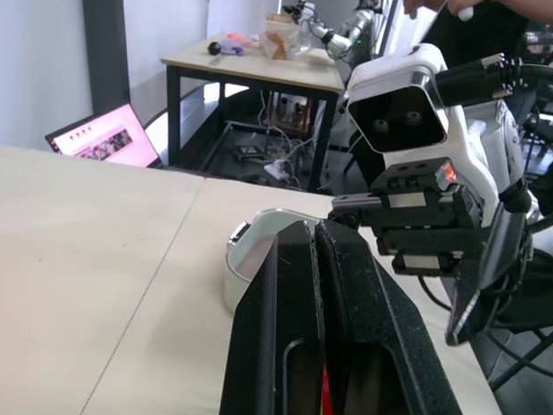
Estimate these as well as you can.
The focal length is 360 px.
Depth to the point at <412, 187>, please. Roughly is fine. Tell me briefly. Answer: About 18 centimeters.
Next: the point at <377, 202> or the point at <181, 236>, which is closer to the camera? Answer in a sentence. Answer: The point at <377, 202> sits closer.
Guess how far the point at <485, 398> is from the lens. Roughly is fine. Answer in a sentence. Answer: I'd say 36 centimeters.
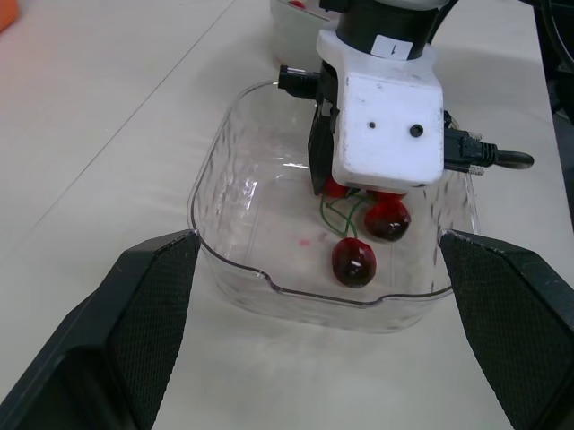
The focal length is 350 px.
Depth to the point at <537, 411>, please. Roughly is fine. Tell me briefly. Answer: About 6 centimeters.
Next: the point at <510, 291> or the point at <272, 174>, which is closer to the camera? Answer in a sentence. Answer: The point at <510, 291> sits closer.
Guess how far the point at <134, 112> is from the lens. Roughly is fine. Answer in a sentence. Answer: I'd say 33 centimeters.
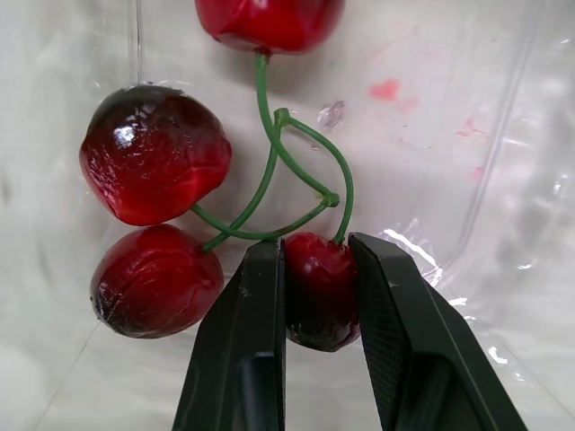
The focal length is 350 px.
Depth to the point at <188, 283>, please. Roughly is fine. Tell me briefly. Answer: About 9 centimeters.
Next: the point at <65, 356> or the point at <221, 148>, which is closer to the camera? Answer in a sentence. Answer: The point at <221, 148> sits closer.
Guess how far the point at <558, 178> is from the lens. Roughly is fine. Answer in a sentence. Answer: I'd say 11 centimeters.
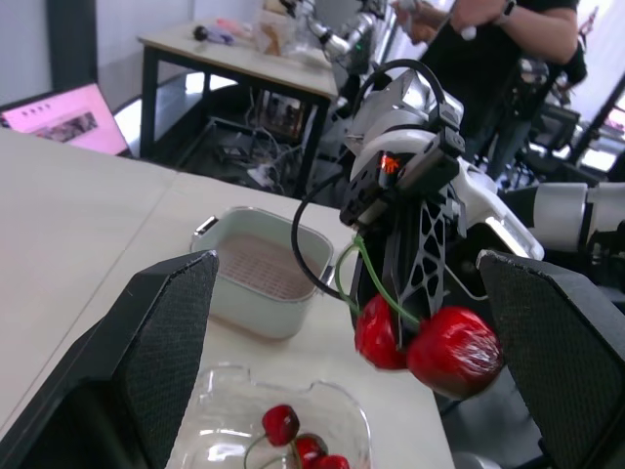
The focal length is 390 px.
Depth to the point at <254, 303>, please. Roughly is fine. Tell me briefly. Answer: About 38 centimeters.
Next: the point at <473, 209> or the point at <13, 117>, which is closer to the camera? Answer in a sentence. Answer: The point at <473, 209> sits closer.
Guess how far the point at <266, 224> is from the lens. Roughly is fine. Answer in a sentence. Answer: I'd say 51 centimeters.
